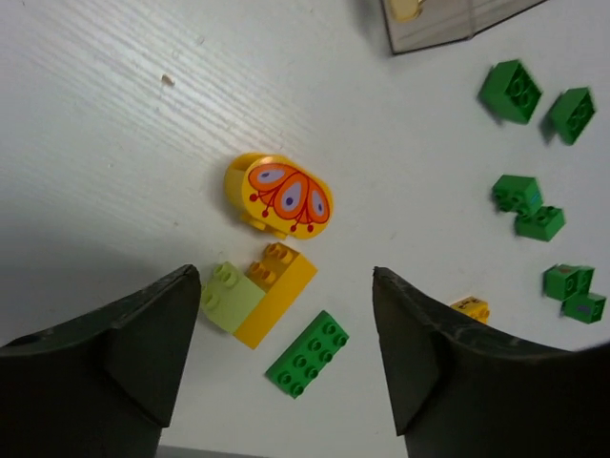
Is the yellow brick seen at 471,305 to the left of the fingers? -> no
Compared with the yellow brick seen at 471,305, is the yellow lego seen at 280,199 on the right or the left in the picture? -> left
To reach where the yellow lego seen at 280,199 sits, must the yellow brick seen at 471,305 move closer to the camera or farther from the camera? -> closer
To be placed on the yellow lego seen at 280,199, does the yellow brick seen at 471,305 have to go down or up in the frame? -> up
